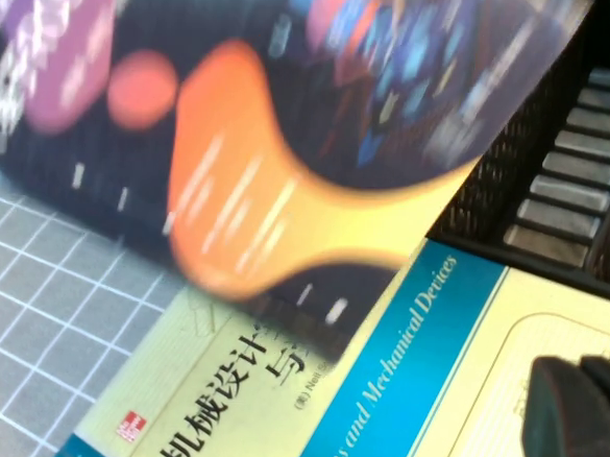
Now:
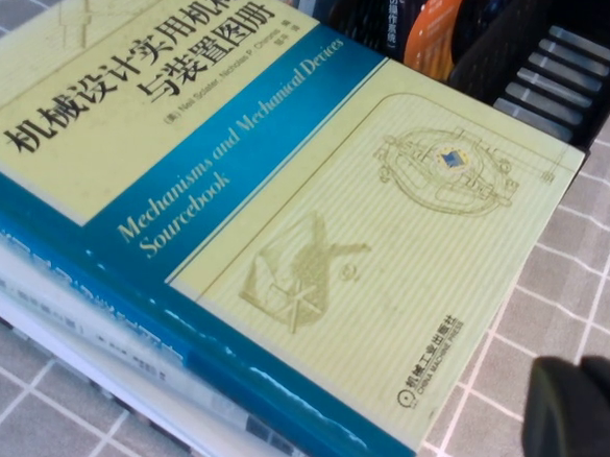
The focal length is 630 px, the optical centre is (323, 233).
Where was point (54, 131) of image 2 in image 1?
[202, 442]
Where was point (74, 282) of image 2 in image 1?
out of view
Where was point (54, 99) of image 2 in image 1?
[197, 402]
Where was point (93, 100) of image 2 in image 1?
[230, 395]
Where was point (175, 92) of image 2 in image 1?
[301, 367]
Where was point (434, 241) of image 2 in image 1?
out of view
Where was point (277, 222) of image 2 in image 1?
out of view
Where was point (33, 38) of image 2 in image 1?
[171, 331]
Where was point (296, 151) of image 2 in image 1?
[429, 420]
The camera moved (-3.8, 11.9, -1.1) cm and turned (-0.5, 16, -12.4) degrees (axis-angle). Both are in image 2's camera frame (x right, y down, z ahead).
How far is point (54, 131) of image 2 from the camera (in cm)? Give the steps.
In image 1: (202, 442)
Lens distortion: small
With the camera's turn undone = (202, 442) rotated by (0.5, -16, 12.4) degrees = (-43, 404)
Parallax in y = 404 - 131 = 273 px
Pixels from centre = 404 - 233 = 171 px
Depth = (focal length * move down - pixels from centre * move ahead) / parallax = (630 * 11.9 - 171 * (-1.1)) / 273 = (7497 - (-188.1)) / 273 = 7685.1 / 273 = 28.2 cm
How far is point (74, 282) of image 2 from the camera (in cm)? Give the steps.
In image 1: out of view, so can't triangulate
Estimated depth: about 25.6 cm
